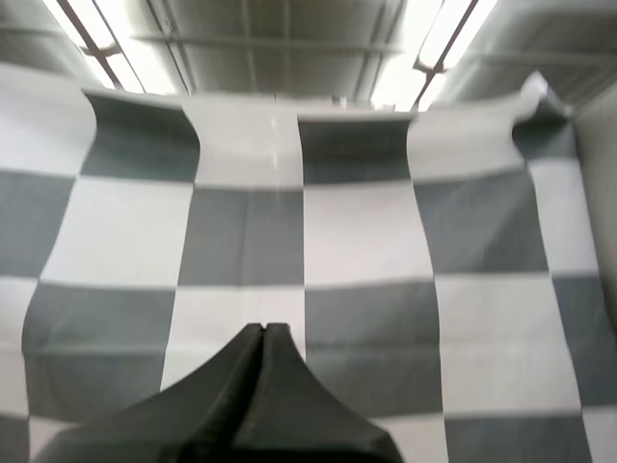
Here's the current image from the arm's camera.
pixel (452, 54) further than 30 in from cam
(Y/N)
Y
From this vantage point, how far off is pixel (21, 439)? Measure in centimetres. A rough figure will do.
40 cm
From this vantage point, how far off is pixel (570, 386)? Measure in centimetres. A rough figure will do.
44 cm
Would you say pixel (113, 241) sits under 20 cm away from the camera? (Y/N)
N
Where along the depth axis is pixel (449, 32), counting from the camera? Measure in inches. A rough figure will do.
58 in
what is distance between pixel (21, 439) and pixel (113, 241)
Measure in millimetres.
230 mm
